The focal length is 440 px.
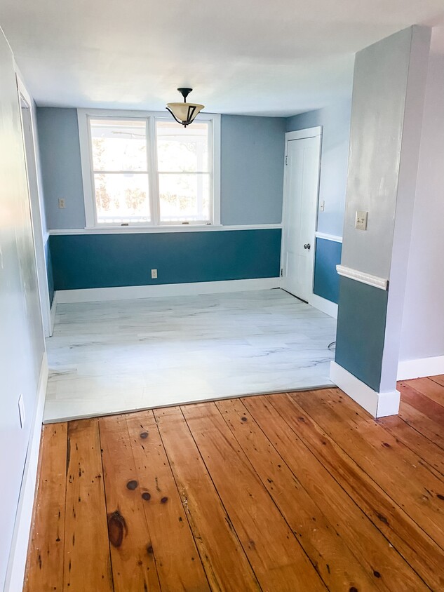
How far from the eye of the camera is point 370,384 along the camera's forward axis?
2832mm

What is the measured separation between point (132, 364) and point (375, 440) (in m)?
1.92

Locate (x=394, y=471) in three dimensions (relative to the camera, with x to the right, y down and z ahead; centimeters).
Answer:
(90, 91, 229)

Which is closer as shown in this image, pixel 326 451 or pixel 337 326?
pixel 326 451

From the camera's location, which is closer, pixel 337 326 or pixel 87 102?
pixel 337 326

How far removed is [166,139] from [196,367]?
9.94 feet

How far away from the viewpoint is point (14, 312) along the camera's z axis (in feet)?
6.71

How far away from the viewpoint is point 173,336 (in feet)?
13.9

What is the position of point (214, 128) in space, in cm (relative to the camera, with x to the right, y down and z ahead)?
(-8, -202, 534)

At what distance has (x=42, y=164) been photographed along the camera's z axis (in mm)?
4895

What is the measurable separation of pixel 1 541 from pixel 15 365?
2.52 ft

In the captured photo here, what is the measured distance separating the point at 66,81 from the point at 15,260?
203 cm

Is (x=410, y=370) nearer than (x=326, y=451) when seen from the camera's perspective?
No

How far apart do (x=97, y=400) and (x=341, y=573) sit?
1862mm

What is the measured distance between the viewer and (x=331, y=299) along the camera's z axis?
4883 mm

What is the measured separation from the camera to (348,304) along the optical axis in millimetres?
3002

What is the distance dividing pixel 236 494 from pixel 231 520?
17cm

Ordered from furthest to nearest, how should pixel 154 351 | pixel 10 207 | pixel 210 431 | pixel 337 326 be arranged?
pixel 154 351
pixel 337 326
pixel 210 431
pixel 10 207

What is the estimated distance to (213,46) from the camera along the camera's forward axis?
2.57 m

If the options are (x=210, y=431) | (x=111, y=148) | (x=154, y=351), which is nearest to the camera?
(x=210, y=431)

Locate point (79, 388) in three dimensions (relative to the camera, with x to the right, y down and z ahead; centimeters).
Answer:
(-101, 66, 314)

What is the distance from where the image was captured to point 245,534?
1.89 metres

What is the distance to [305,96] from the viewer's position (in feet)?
13.4
